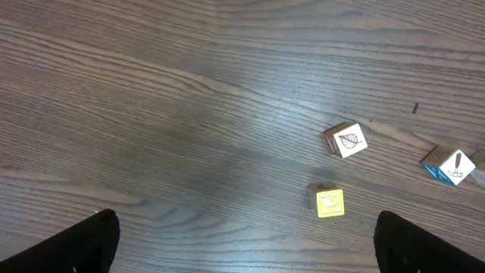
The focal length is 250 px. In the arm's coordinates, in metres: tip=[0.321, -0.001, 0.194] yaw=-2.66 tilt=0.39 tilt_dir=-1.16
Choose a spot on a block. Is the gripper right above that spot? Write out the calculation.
Block: pixel (447, 163)
Where the gripper would land: (237, 154)
Error right in the image ≈ 0.236 m
Error up in the image ≈ -0.005 m
Image right, in the arm's axes = (cos(yaw), sin(yaw)) = (cos(-2.66), sin(-2.66)) = (-0.886, -0.463)
Image up, in the arm's axes = (-sin(yaw), cos(yaw)) = (0.463, -0.886)
Move = error right * image right + error up * image up = 0.236 * (-0.886, -0.463) + (-0.005) * (0.463, -0.886) = (-0.211, -0.105) m
Goal = tip + move = (0.321, -0.001) + (-0.211, -0.105) = (0.110, -0.106) m
Length of the move = sqrt((-0.211)^2 + (-0.105)^2) = 0.236 m
Lined up (within 0.02 m)? 0.236 >= 0.02, so no
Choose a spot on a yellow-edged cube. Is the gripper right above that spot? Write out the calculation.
Yellow-edged cube: pixel (326, 192)
Where the gripper would land: (237, 154)
Error right in the image ≈ 0.099 m
Error up in the image ≈ -0.038 m
Image right, in the arm's axes = (cos(yaw), sin(yaw)) = (cos(-2.66), sin(-2.66)) = (-0.886, -0.463)
Image up, in the arm's axes = (-sin(yaw), cos(yaw)) = (0.463, -0.886)
Move = error right * image right + error up * image up = 0.099 * (-0.886, -0.463) + (-0.038) * (0.463, -0.886) = (-0.105, -0.012) m
Goal = tip + move = (0.321, -0.001) + (-0.105, -0.012) = (0.216, -0.013) m
Length of the move = sqrt((-0.105)^2 + (-0.012)^2) = 0.106 m
Lined up (within 0.02 m)? 0.106 >= 0.02, so no
